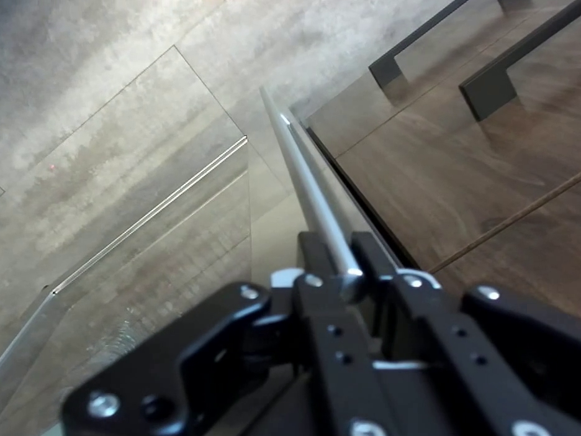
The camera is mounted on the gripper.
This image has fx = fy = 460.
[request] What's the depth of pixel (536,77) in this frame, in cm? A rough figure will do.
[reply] 40
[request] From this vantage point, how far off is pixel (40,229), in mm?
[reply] 923
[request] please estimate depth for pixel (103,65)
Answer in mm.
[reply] 822
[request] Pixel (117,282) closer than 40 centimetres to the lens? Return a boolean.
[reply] False
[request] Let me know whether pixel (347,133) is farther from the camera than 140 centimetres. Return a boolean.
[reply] False
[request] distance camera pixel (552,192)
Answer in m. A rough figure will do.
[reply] 0.28
